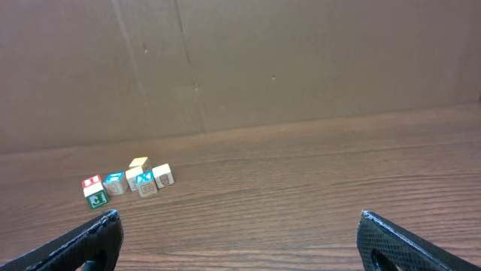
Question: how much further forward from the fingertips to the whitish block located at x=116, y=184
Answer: Approximately 29.0 cm.

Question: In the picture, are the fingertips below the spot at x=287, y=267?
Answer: No.

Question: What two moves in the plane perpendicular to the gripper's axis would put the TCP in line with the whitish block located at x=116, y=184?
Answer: Left by 22.4 cm, down by 19.4 cm.

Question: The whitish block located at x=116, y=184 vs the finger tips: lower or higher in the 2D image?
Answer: Higher.

